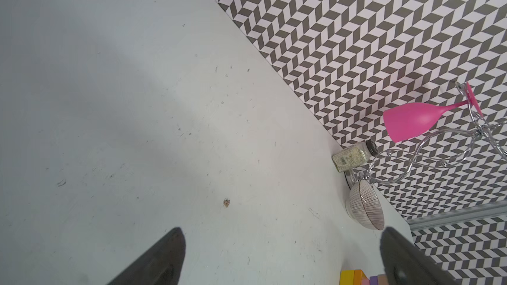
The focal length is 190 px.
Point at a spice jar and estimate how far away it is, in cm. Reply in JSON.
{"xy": [354, 155], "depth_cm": 53.0}
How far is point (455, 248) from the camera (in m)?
0.73
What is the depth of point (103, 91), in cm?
22.5
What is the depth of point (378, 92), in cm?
56.6
